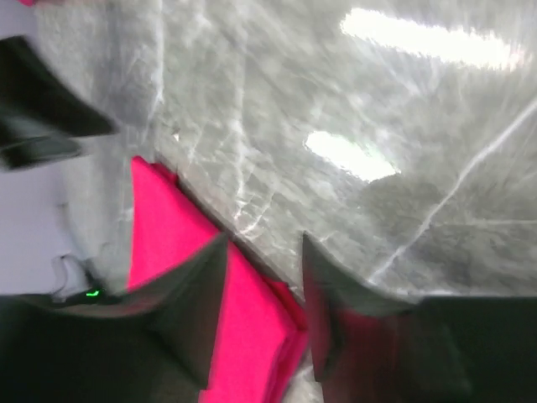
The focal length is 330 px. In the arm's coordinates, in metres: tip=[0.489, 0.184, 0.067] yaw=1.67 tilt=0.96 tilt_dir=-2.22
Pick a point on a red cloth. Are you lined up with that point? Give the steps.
Red cloth: pixel (262, 339)
Where the gripper would land if lowered vertically: (323, 218)
Error right in the image ≈ -0.032 m
Error up in the image ≈ -0.086 m
Image right, in the arm's axes = (cos(yaw), sin(yaw)) = (cos(1.67), sin(1.67)) = (-0.099, 0.995)
Image up, in the arm's axes = (-sin(yaw), cos(yaw)) = (-0.995, -0.099)
Move = error right · image right + error up · image up = -0.032 · (-0.099, 0.995) + (-0.086) · (-0.995, -0.099) = (0.089, -0.023) m
Goal = tip + move = (0.489, 0.184) + (0.089, -0.023) = (0.578, 0.161) m
Distance to move = √(0.089² + (-0.023)²) = 0.092 m
Lined up (within 0.02 m)? 0.092 ≥ 0.02, so no
